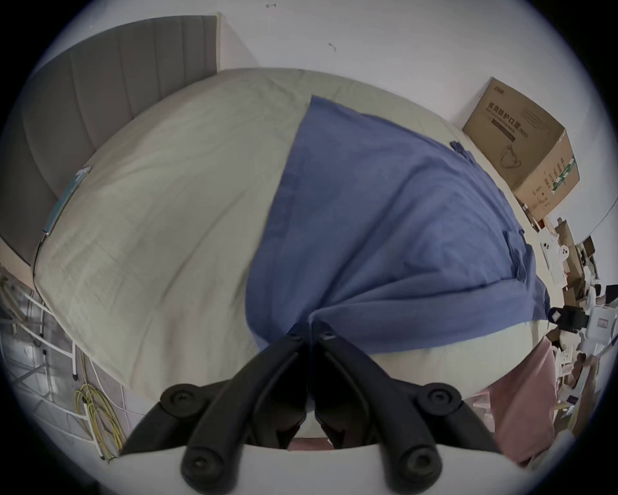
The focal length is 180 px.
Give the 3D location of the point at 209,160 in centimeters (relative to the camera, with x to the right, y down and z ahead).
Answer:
(-12.4, -10.8, 19.3)

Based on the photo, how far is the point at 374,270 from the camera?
0.522ft

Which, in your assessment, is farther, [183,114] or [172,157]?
[183,114]

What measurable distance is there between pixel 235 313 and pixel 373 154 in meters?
0.270

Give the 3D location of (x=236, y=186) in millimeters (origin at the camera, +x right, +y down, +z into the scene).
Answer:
(-76, -64, 177)

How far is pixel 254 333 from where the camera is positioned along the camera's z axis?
4.73 inches

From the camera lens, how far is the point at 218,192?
170 millimetres

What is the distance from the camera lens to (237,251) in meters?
0.144

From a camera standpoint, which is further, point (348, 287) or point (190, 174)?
point (190, 174)

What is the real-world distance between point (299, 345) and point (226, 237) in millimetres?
109

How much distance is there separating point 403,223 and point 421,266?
0.177ft

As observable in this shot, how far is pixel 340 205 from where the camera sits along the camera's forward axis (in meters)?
0.184

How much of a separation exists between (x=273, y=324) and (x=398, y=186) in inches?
8.58

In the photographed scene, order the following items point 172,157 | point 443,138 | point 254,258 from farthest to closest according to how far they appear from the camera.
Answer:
point 443,138 > point 172,157 > point 254,258

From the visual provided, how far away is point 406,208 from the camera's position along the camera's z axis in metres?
0.204

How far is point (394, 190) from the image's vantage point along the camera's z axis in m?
0.211

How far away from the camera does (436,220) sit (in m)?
0.206

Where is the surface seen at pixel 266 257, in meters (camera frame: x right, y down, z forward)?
(-0.035, 0.008, 0.148)

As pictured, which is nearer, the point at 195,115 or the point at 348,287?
the point at 348,287

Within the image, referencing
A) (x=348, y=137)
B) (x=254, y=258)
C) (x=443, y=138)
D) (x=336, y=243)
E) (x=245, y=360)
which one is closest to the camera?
(x=245, y=360)

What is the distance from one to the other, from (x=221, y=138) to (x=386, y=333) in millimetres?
313

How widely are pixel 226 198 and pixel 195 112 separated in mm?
303

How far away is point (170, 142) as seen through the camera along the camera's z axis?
20.9 centimetres
